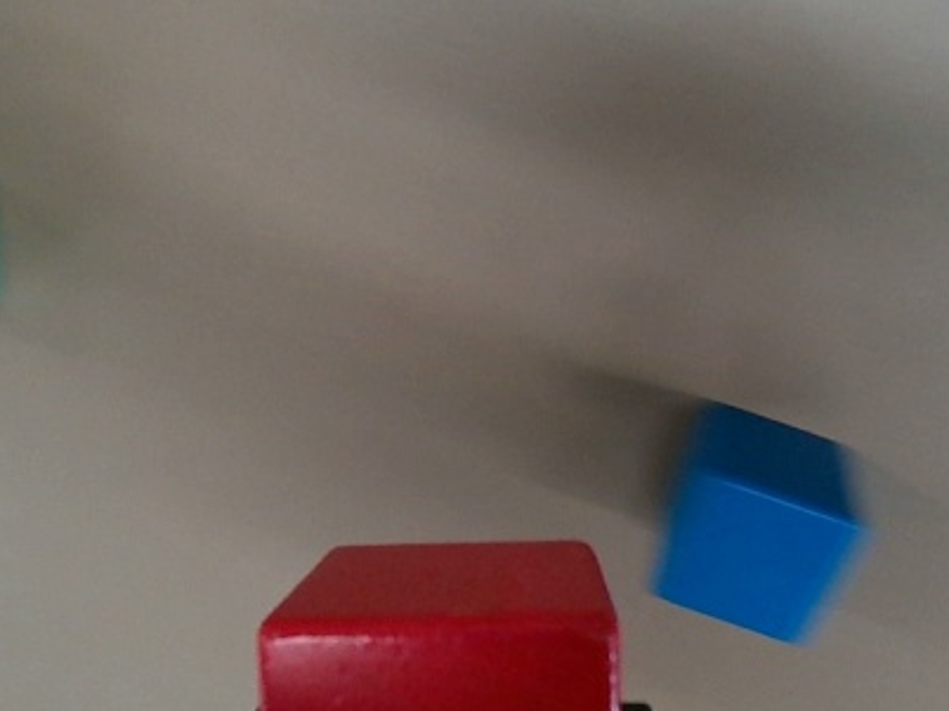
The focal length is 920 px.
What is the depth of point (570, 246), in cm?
29.3
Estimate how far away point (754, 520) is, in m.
0.27
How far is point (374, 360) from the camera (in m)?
0.33
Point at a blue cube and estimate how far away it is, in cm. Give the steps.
Position in the image: (766, 530)
Edges: (731, 623), (796, 428)
Span in the image = sqrt((796 - 731)**2 + (623 - 428)**2) = 206 px
Real span ~ 6.6 cm
Depth = focal length * real span / span in the image = 920 * 6.6 / 206 = 29.5 cm
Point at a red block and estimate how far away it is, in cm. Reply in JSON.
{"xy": [440, 700], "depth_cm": 12.6}
